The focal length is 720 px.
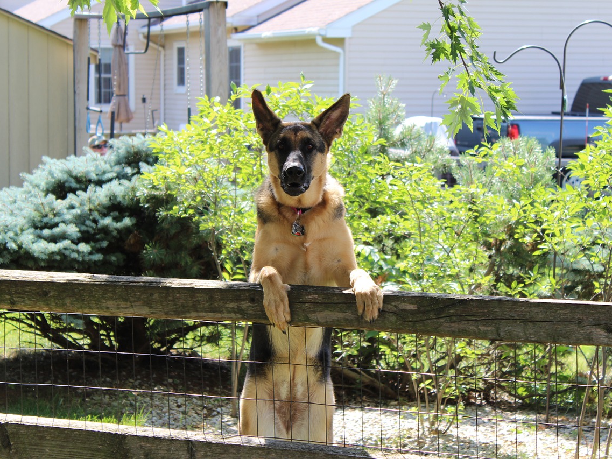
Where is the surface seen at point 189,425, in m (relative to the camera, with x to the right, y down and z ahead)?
(-0.85, 1.43, 5.24)

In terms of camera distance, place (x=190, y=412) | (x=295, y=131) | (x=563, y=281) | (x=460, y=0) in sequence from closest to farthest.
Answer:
(x=460, y=0) → (x=295, y=131) → (x=563, y=281) → (x=190, y=412)

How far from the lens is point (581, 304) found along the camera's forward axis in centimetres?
238

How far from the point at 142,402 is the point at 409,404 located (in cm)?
203

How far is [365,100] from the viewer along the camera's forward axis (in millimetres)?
15867

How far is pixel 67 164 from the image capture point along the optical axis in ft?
20.3

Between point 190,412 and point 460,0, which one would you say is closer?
point 460,0

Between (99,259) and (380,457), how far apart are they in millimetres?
3567

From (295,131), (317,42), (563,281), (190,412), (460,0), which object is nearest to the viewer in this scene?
(460,0)

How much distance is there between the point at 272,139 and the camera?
3.96 meters

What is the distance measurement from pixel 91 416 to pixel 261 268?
81.1 inches

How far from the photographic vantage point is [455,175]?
566cm

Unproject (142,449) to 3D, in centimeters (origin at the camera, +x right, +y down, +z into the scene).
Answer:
(-61, 82, 268)

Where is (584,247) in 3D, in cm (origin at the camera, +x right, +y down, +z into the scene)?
(168, 11, 437)

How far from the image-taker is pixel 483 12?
655 inches

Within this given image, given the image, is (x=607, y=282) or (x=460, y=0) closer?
(x=460, y=0)

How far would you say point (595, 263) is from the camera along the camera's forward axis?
16.3 ft

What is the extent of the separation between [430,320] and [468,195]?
2.46m

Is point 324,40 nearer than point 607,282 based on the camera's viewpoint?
No

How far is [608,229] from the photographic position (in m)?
4.57

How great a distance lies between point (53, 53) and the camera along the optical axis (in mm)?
9698

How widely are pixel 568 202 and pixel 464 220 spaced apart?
0.66 metres

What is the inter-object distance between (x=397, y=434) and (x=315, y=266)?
6.39 ft
